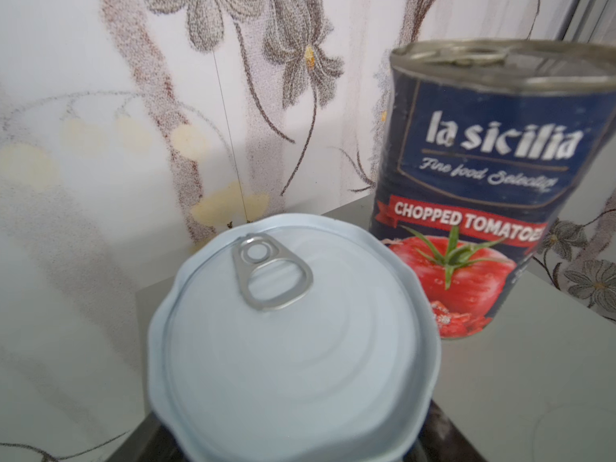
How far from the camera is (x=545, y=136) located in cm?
7.4

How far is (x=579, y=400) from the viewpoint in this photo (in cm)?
11.2

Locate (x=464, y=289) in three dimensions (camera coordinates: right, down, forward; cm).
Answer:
(6.3, 2.2, 11.0)

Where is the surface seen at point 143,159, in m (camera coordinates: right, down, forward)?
(-0.146, -0.059, 0.231)

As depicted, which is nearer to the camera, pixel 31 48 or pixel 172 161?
pixel 31 48

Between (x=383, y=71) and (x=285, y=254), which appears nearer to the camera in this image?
(x=285, y=254)

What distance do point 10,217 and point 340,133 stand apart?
32.4cm

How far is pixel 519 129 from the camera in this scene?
2.96 inches

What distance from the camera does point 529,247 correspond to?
0.10m

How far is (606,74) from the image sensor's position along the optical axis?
0.07 metres

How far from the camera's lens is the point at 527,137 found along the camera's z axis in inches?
2.97

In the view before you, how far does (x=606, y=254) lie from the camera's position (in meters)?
0.54

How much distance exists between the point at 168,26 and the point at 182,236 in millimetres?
177

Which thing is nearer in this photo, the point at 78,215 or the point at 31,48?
the point at 31,48

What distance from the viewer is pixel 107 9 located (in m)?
0.18

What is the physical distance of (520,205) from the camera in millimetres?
87

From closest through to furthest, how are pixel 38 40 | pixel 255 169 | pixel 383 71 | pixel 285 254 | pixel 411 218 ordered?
pixel 285 254 → pixel 411 218 → pixel 38 40 → pixel 255 169 → pixel 383 71

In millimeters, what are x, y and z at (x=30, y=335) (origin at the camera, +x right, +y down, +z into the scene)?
(-265, 93, 246)

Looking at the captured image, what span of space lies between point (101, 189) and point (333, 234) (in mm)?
232

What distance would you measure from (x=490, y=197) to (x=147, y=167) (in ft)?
0.84

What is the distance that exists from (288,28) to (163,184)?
180 millimetres

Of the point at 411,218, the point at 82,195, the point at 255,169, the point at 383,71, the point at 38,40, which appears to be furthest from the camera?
the point at 383,71
